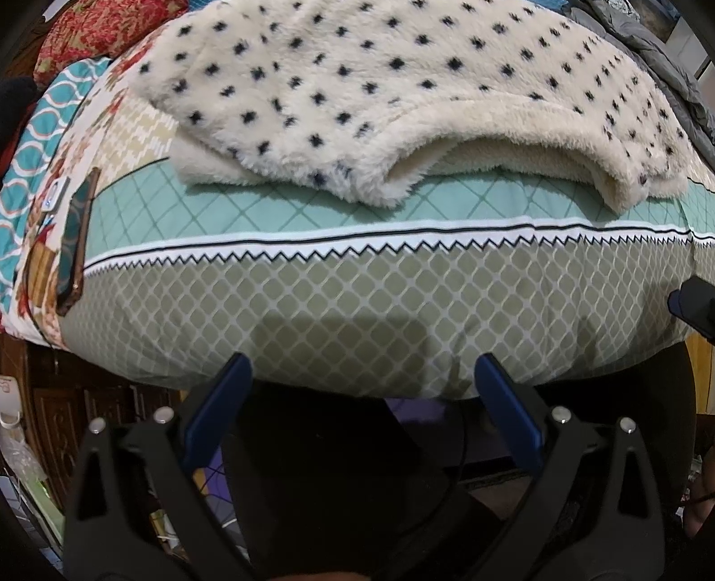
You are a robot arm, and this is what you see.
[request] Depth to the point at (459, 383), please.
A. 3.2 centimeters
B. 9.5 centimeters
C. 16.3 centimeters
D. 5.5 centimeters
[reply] C. 16.3 centimeters
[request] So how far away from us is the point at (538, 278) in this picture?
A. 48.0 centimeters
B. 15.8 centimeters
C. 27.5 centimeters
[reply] B. 15.8 centimeters
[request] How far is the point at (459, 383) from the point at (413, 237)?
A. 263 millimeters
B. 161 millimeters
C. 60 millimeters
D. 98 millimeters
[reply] D. 98 millimeters
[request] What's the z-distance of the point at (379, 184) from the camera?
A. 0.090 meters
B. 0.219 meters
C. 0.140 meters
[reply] C. 0.140 meters
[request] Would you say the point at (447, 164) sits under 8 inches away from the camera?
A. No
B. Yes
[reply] B. Yes
